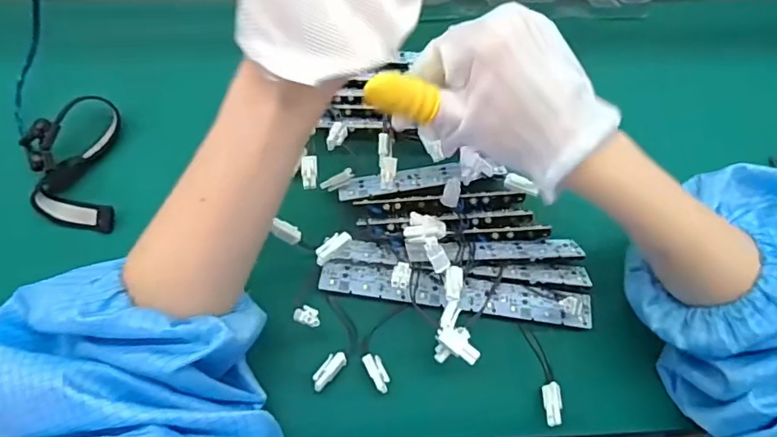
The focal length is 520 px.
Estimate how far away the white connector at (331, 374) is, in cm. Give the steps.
Edge pixels: (344, 352), (313, 389)
Physical size ≈ 3.1 cm
Size in pixels = √((344 - 313)² + (389 - 352)²) = 48 px
Distance = focal length · physical size / size in pixels = 520 · 3.1 / 48 = 33.6 cm
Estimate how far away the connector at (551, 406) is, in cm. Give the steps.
Edge pixels: (549, 381), (556, 427)
Physical size ≈ 3.0 cm
Size in pixels = √((556 - 549)² + (427 - 381)²) = 47 px
Distance = focal length · physical size / size in pixels = 520 · 3.0 / 47 = 33.2 cm
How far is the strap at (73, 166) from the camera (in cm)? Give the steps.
Edge pixels: (79, 96), (79, 229)
Physical size ≈ 9.9 cm
Size in pixels = 229 - 96 = 133 px
Distance = focal length · physical size / size in pixels = 520 · 9.9 / 133 = 38.7 cm
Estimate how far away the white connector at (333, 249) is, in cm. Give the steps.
Edge pixels: (317, 265), (349, 233)
Physical size ≈ 2.8 cm
Size in pixels = √((349 - 317)² + (265 - 233)²) = 45 px
Distance = focal length · physical size / size in pixels = 520 · 2.8 / 45 = 32.4 cm
